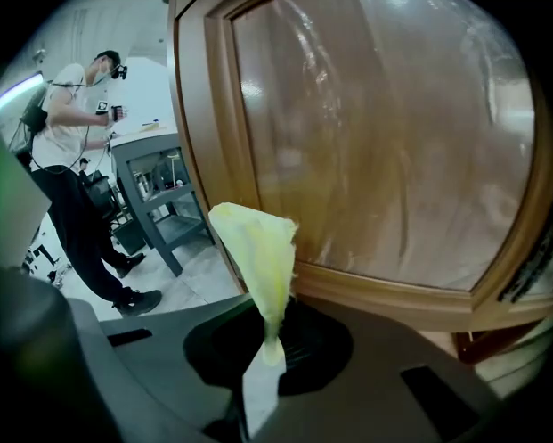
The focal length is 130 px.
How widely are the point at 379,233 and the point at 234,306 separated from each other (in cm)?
9.8

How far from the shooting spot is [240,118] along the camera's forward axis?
6.3 cm

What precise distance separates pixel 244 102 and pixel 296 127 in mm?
34

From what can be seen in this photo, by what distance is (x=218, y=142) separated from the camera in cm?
7.4

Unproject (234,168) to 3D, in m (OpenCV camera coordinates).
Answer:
(-0.026, -0.034, 0.080)

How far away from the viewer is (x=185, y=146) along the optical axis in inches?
3.40

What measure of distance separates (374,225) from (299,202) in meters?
0.043

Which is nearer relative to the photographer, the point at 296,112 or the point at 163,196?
the point at 296,112

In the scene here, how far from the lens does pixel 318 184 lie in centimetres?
6.6

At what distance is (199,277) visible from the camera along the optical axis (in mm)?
647

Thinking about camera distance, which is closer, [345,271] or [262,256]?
[262,256]

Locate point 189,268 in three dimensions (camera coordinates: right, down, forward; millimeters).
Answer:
(-541, 291, 718)

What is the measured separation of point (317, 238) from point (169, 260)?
860mm

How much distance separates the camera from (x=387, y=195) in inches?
2.09

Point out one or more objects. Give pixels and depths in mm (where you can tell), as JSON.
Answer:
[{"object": "yellow cloth", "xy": [257, 254], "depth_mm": 83}, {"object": "grey table", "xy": [159, 192]}, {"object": "cabinet door", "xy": [390, 147], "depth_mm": 46}]

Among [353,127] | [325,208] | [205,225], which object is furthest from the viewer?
[205,225]

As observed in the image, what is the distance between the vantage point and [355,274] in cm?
9.9

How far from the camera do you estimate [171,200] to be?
1.994 ft
